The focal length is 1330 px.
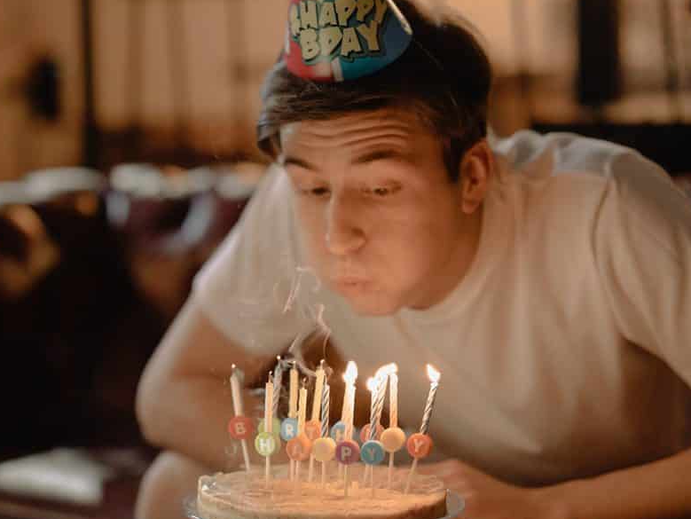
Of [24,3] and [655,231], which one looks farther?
[24,3]

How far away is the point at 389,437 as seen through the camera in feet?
4.12

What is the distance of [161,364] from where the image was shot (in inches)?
73.2

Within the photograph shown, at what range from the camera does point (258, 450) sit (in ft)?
4.23

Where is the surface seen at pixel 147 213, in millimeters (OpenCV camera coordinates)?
(-419, -98, 2829)

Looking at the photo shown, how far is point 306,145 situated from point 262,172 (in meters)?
1.76

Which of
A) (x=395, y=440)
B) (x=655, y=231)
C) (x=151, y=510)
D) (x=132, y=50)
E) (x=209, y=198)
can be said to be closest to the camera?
(x=395, y=440)

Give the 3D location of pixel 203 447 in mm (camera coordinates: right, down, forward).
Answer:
(-186, 247, 1750)

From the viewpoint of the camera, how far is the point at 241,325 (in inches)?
71.5

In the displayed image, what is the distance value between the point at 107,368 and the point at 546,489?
1441 mm

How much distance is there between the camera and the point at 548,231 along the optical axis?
5.50ft

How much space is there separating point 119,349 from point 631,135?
1.16 meters

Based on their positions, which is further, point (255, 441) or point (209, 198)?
point (209, 198)

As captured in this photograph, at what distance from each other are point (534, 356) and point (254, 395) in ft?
1.27

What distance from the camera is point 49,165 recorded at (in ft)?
19.3

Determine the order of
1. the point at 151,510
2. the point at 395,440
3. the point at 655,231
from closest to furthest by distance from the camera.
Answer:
the point at 395,440 → the point at 655,231 → the point at 151,510

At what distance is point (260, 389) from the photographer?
154cm

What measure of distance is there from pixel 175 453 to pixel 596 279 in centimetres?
63

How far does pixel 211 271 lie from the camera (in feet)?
6.18

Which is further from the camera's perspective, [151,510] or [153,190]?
[153,190]

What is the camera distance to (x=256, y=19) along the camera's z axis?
222 inches

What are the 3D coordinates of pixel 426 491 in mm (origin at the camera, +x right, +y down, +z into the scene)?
(77, 223, 1277)

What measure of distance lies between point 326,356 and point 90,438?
0.92 meters
